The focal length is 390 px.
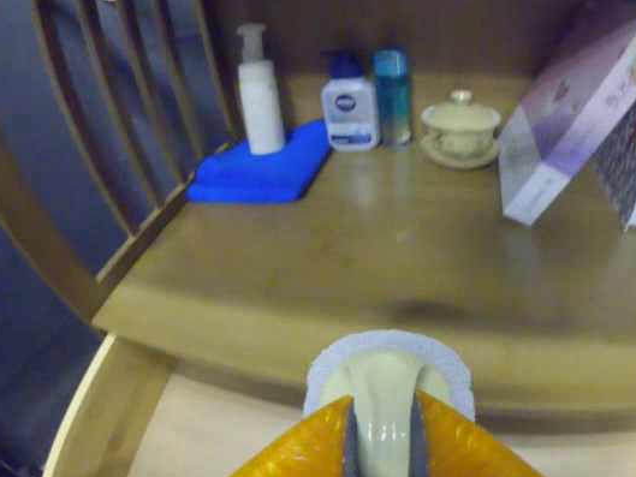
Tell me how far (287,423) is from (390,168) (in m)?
0.31

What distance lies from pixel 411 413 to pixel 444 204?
0.26 meters

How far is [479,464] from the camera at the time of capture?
0.08 meters

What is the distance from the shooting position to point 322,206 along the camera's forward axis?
1.217 ft

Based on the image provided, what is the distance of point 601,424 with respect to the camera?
237 millimetres

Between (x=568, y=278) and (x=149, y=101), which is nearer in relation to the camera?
(x=568, y=278)

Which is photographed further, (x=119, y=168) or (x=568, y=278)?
(x=119, y=168)

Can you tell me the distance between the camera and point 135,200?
0.36m

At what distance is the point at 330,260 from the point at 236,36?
13.45 inches

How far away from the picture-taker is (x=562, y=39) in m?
0.29

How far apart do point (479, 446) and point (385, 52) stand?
37.9 centimetres

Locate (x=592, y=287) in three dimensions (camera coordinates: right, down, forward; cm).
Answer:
(19.8, 4.2, 22.9)

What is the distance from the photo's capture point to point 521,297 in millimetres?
241

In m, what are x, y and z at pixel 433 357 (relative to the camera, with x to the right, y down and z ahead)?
(0.051, 0.062, 0.162)

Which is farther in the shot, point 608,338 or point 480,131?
point 480,131

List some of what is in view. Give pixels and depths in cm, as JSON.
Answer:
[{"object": "slim teal bottle", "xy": [392, 95], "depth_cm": 37.9}, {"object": "white pump bottle", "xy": [260, 94], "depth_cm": 41.6}, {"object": "folded blue cloth", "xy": [263, 167], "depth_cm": 40.8}, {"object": "saucer", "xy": [447, 161], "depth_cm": 37.2}, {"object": "open light-wood drawer", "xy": [186, 433], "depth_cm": 32.2}, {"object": "brown wooden counter", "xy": [400, 287], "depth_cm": 27.1}]

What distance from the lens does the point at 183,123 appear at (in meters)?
0.42

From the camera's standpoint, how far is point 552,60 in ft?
0.99
